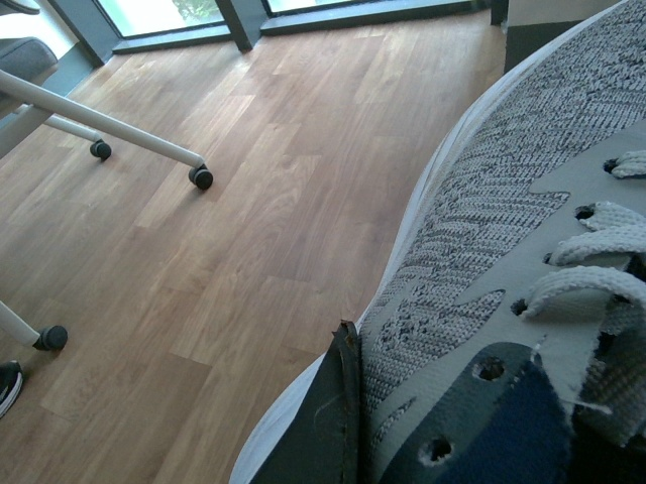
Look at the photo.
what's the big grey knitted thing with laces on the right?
a sneaker
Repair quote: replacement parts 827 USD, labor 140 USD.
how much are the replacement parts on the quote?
The replacement parts cost 827 USD.
Is the cropped sneaker near column 485, row 202 less than 20 centimetres away from where the picture was taken? Answer yes or no.
yes
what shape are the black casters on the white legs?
round
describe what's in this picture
A close-up grey lace-up shoe fills the right side, with a wood-look floor, white legs on black casters and windows behind it.
